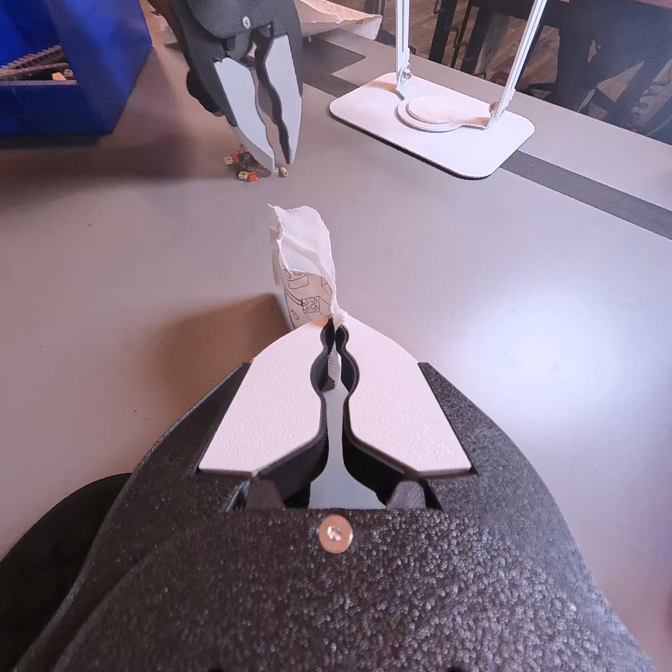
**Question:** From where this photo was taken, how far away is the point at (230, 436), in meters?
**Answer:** ~0.071 m

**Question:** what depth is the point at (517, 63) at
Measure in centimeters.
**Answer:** ~27.9 cm

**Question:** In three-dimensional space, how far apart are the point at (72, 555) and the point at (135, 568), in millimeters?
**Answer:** ~135 mm

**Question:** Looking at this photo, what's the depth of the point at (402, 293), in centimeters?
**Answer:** ~22.8 cm

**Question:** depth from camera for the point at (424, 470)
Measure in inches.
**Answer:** ~2.5 in

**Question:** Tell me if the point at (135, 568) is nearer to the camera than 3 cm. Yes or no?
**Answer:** no

